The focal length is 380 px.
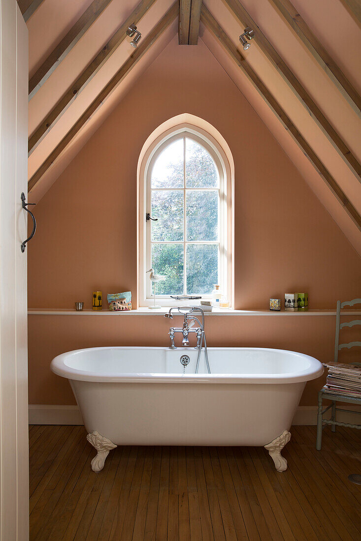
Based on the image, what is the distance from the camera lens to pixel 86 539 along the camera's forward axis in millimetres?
1736

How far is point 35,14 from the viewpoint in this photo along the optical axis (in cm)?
166

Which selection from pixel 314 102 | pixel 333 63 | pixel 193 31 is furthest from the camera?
pixel 193 31

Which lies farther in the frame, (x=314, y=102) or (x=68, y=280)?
(x=68, y=280)

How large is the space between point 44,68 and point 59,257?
5.25 feet

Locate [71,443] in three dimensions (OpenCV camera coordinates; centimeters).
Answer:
(-77, 122, 268)

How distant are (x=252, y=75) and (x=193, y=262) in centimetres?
156

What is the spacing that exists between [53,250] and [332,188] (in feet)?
7.31

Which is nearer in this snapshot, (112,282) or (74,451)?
(74,451)

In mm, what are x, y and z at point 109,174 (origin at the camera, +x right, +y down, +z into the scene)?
(-598, -812, 3213)

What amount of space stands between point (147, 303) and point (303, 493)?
1.85 m

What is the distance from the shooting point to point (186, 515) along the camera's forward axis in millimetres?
1917

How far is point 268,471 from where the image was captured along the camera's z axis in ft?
7.63

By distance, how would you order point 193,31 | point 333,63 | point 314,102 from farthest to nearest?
point 193,31 → point 314,102 → point 333,63

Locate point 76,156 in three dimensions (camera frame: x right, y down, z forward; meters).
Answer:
(-0.88, -0.96, 3.20)

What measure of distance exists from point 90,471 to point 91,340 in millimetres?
1015

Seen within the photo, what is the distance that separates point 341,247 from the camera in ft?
10.4

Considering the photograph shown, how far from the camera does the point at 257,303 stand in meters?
3.21

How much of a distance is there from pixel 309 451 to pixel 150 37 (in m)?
3.09

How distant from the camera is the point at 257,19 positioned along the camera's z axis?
224 cm

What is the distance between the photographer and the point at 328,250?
3.18 m

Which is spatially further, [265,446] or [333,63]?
[265,446]

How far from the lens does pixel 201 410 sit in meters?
2.28
